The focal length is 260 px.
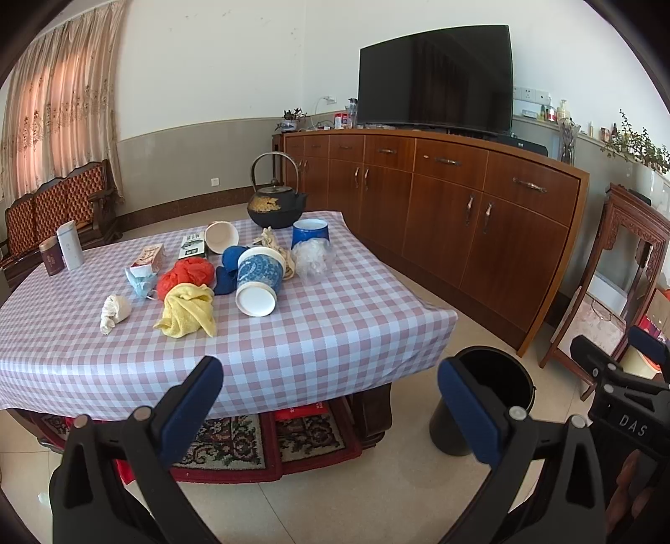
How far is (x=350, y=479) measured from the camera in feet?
1.631

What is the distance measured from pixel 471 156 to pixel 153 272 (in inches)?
43.55

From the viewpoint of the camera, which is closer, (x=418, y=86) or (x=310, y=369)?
(x=310, y=369)

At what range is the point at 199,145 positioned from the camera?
6.975 ft

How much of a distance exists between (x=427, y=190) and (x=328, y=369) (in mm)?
1027

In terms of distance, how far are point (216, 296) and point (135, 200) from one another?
8.595 ft

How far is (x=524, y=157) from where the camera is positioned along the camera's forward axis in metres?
0.617

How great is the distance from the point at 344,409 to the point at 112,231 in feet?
7.971

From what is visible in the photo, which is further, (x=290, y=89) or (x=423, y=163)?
(x=290, y=89)

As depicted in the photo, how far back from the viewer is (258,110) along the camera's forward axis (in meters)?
2.245

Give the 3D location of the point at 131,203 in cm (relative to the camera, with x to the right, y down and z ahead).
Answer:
(-205.6, -85.8, 199.7)

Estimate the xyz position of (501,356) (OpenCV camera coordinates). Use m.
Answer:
(0.457, 0.186, 0.543)

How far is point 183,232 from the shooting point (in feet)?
2.072

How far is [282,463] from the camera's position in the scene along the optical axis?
0.453 meters

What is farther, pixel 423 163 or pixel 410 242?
pixel 410 242

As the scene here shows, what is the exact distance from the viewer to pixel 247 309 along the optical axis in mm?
324

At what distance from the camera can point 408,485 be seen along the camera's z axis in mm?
473

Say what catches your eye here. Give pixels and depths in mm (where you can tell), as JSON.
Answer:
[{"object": "clear crumpled bag", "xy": [312, 260]}, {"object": "red bag", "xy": [186, 272], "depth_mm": 356}, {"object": "tipped blue paper cup", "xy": [257, 280], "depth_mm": 312}, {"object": "black iron kettle", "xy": [274, 205], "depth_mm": 572}, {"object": "yellow rag", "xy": [186, 309], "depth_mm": 283}, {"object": "white paper wad", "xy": [114, 309], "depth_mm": 283}]
